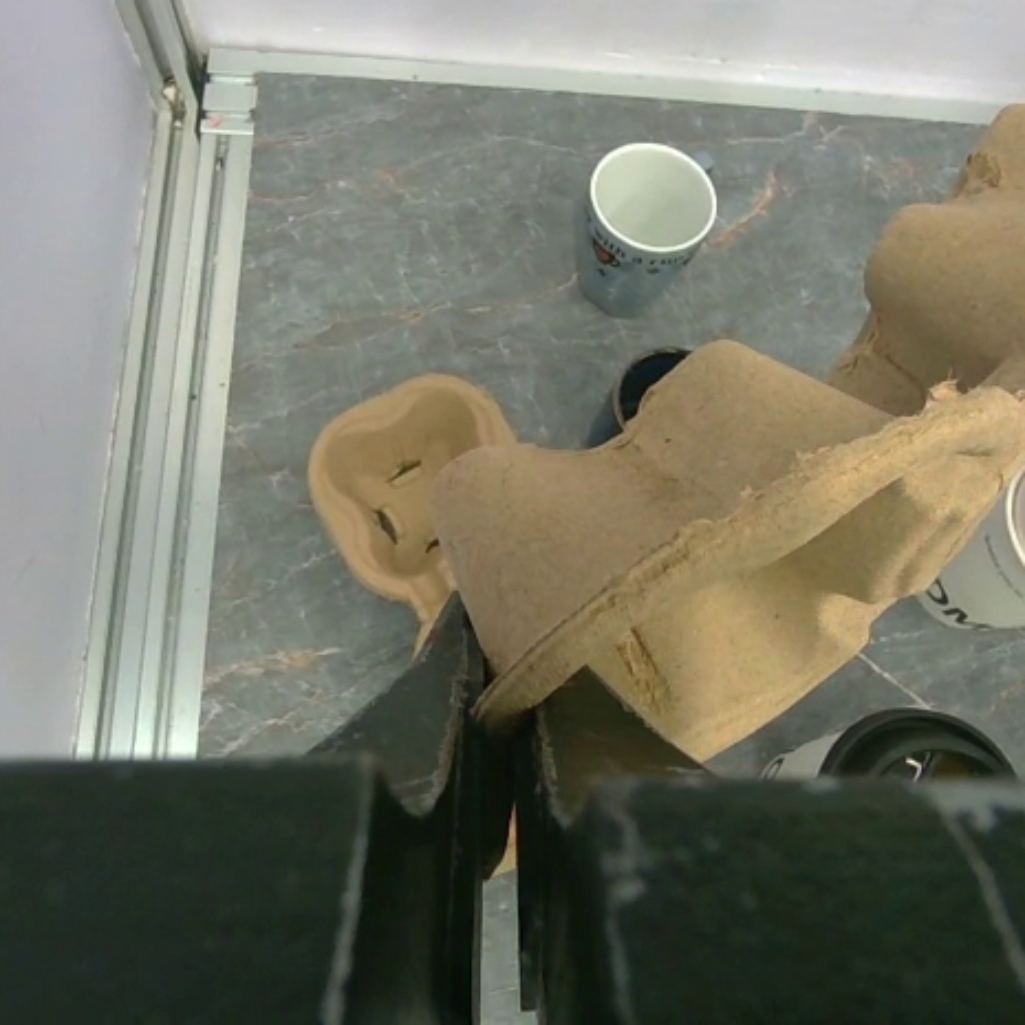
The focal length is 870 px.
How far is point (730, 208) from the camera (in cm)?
56.9
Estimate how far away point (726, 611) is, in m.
0.17
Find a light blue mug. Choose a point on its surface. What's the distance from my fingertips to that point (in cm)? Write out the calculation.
Where the fingertips would meet: pixel (503, 607), depth ≈ 14.9 cm
Light blue mug: pixel (649, 208), depth ≈ 48.2 cm
Ahead = object depth - fingertip depth = 48.2 - 14.9 = 33.3 cm
Right of the fingertips ≈ 7.8 cm
Down from the fingertips ≈ -18.1 cm
Straight-line distance = √(ahead² + right² + down²) = √(33.3² + 7.8² + (-18.1)²) = 38.7 cm
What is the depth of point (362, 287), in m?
0.52
